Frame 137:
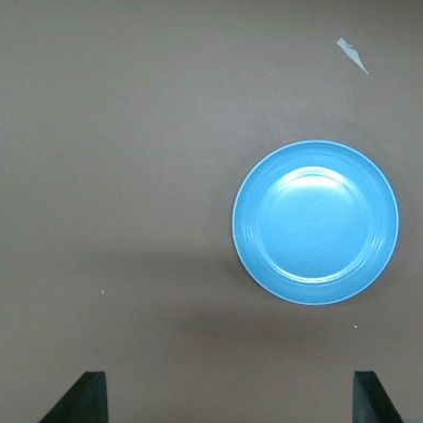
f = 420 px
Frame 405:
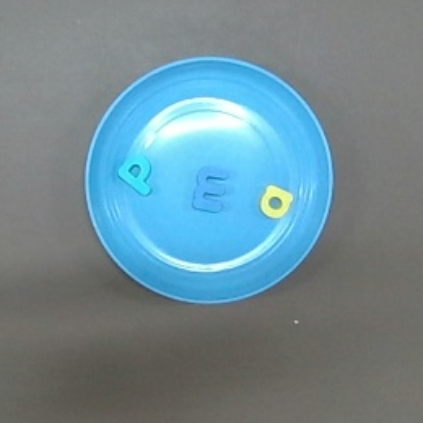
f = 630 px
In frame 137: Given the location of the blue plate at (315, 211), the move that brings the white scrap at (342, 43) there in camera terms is 0.031 meters to the left, 0.202 meters down and 0.012 meters forward.
